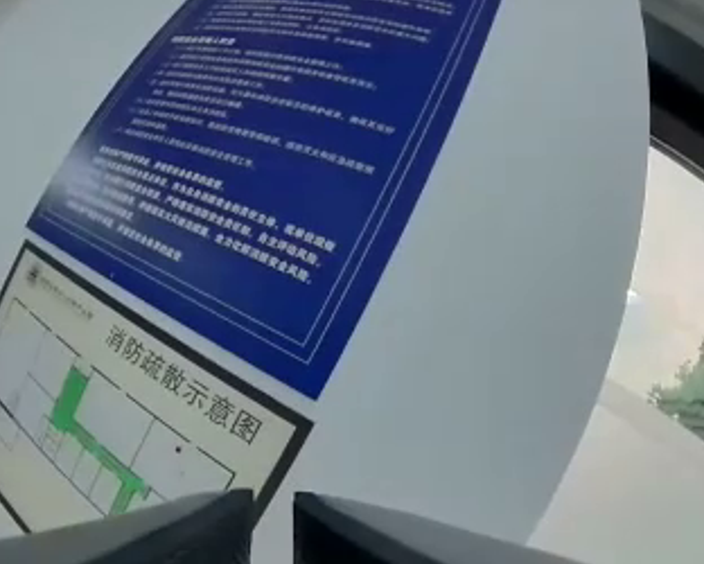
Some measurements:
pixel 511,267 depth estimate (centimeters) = 18.9
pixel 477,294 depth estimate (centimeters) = 18.6
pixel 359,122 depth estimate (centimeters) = 21.8
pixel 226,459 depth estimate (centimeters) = 16.4
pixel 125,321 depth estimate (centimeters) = 19.0
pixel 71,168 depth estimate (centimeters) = 23.4
